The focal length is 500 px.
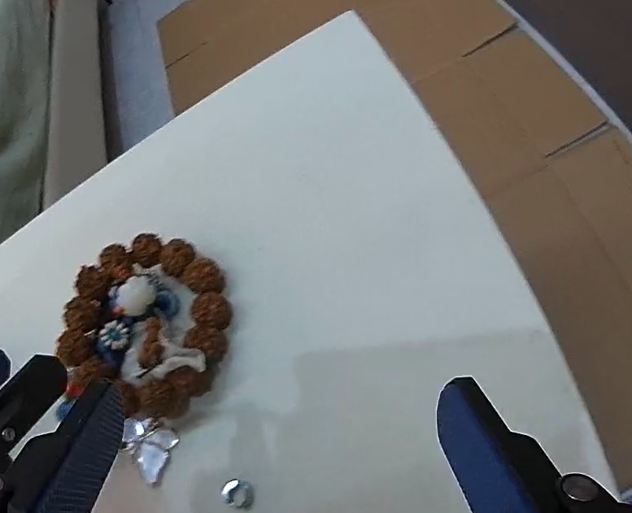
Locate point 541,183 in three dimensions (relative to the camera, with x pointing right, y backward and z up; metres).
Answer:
(0.320, -0.654, 0.102)

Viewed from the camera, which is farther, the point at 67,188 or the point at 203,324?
the point at 67,188

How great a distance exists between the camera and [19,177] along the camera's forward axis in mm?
608

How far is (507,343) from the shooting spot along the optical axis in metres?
0.180

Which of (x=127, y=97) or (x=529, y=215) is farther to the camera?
(x=127, y=97)

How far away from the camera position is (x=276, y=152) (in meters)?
0.266

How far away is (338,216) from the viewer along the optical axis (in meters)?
0.234

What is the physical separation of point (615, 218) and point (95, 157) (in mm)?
860

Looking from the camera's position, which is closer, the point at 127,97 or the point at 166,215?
the point at 166,215

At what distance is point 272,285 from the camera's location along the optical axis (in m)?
0.236

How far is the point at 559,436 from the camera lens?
15.9 cm

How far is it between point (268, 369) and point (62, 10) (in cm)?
114.9

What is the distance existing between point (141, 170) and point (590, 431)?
0.290 m

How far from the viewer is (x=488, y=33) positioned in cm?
78.4

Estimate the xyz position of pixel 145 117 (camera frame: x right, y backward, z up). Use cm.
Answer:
(-38.8, -107.0, 32.0)

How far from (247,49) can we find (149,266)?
90.1cm

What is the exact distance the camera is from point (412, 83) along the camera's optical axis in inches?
31.82

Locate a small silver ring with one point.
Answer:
[240,494]

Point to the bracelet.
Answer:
(146, 322)
